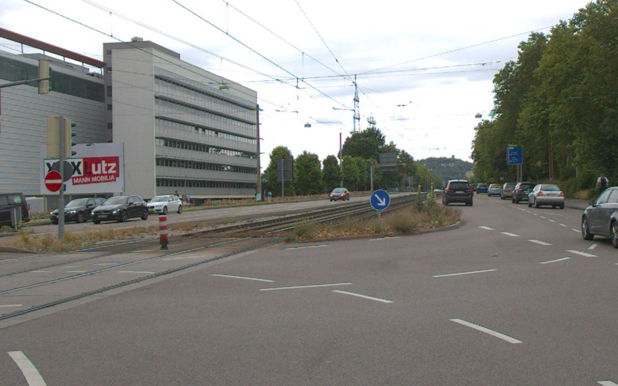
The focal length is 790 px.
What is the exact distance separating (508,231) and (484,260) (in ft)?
28.9

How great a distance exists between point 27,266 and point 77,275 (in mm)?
2676

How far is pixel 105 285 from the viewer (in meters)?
12.7

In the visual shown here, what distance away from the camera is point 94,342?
8030 millimetres

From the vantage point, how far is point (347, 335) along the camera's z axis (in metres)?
8.07

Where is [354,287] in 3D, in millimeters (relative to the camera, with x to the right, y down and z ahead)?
(670, 1325, 11574)

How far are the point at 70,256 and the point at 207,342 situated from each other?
11675mm

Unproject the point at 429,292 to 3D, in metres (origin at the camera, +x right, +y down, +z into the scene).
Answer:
(1.70, 1.34, 11.00)

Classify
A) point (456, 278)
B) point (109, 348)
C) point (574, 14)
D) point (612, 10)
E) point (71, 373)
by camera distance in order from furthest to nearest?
1. point (574, 14)
2. point (612, 10)
3. point (456, 278)
4. point (109, 348)
5. point (71, 373)

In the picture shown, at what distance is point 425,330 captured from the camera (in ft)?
26.8

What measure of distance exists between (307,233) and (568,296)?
39.0ft

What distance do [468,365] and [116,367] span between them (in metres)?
2.99

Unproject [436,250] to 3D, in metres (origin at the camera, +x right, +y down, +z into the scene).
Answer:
(2.91, 1.25, 17.87)

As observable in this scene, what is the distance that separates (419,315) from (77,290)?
5600 millimetres

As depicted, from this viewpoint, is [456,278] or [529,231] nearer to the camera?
[456,278]

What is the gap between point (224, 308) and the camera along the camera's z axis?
9940mm

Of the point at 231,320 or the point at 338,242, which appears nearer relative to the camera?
the point at 231,320

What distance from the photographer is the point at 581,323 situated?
8301 mm

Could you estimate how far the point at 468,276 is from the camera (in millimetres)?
12673

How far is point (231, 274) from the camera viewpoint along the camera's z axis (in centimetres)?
1355

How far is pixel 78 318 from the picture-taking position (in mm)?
9300

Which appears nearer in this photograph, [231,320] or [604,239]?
[231,320]

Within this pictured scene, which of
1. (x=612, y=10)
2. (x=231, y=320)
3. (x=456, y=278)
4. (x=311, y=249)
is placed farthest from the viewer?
(x=612, y=10)
